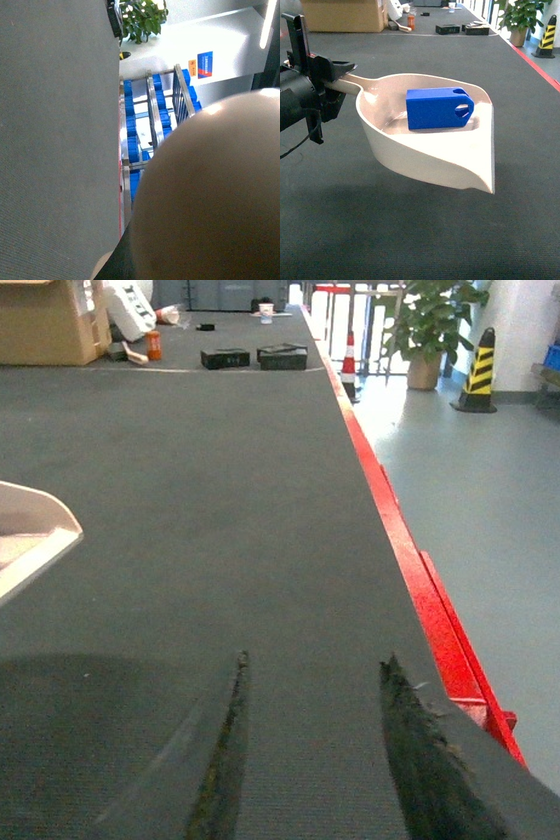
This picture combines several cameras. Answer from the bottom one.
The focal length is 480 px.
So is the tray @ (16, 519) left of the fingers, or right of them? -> Looks like left.
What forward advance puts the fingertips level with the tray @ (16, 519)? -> About 0.245 meters.
